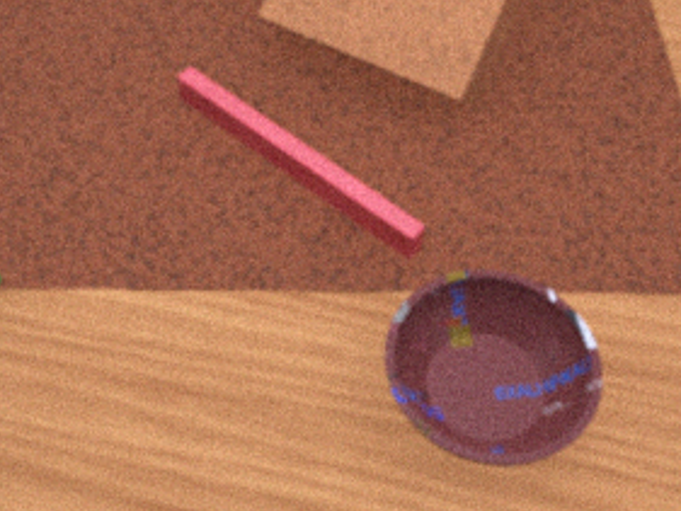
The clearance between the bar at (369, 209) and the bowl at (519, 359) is 0.030 m.
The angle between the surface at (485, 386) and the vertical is 90 deg.
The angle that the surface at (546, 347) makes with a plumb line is 43 deg.
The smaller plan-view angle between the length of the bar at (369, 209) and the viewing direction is 52 deg.
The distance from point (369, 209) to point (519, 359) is 0.103 m.
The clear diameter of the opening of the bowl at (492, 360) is 0.087 m.
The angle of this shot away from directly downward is 34 deg.
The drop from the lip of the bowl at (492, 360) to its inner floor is 0.024 m.
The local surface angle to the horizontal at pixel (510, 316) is 49 deg.
